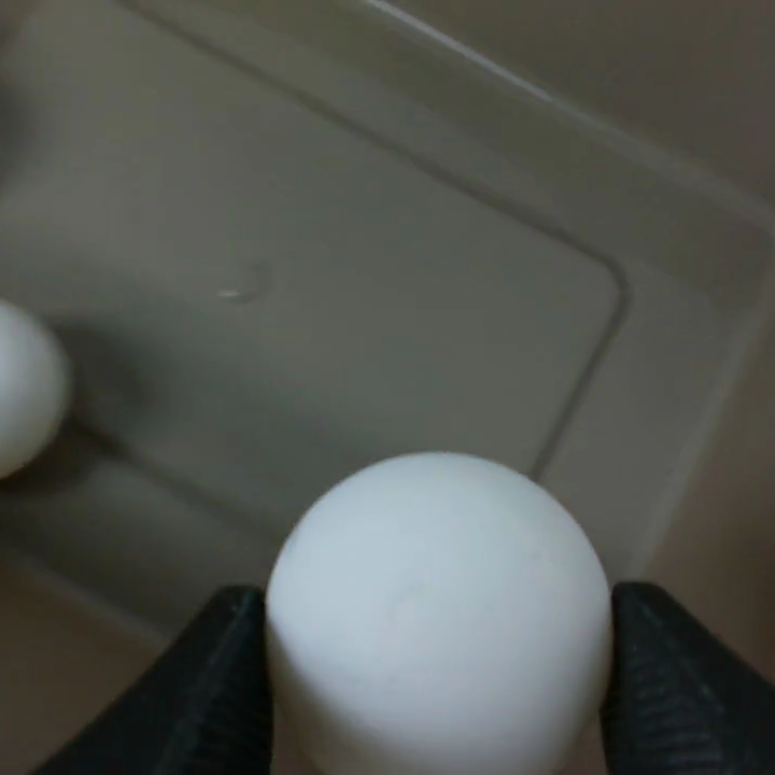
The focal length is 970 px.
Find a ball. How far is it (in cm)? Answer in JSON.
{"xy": [440, 590], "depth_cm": 10.0}
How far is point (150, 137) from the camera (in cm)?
24.5
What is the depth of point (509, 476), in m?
0.116
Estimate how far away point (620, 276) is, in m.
0.247
